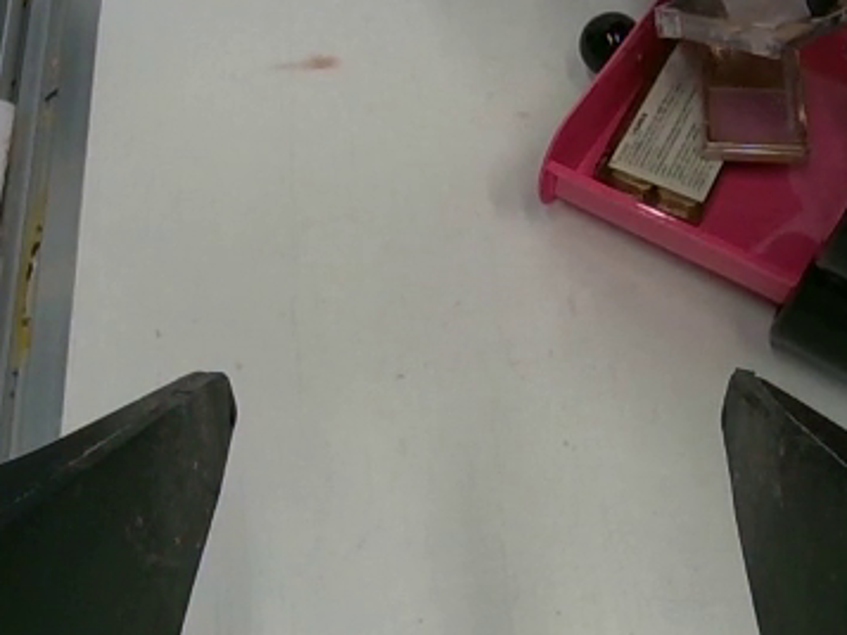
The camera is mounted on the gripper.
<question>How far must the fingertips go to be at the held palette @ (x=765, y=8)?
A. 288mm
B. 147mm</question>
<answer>A</answer>
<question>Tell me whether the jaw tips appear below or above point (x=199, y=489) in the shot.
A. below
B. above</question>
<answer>B</answer>
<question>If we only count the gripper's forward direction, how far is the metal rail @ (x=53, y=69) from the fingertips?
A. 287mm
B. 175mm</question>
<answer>A</answer>
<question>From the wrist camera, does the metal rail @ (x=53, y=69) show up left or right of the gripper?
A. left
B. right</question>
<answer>A</answer>
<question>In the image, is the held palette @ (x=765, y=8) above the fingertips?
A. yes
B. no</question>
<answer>A</answer>
